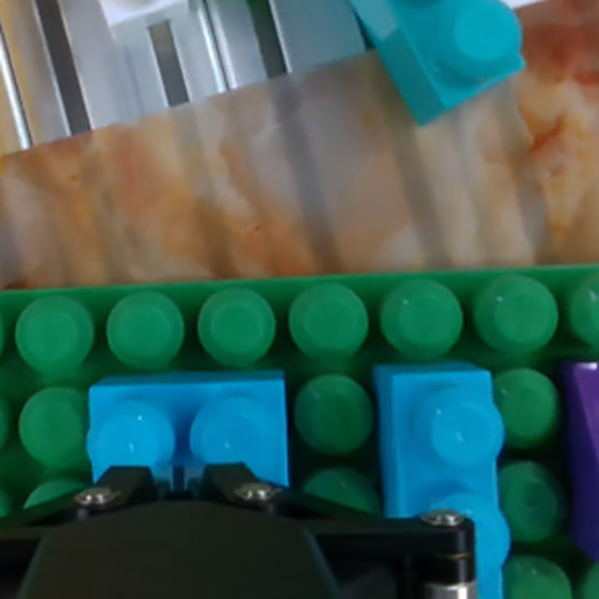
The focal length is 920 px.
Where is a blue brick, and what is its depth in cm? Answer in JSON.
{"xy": [180, 418], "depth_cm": 29.5}
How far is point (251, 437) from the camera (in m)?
0.283
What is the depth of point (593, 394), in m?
0.306
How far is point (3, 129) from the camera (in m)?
0.361
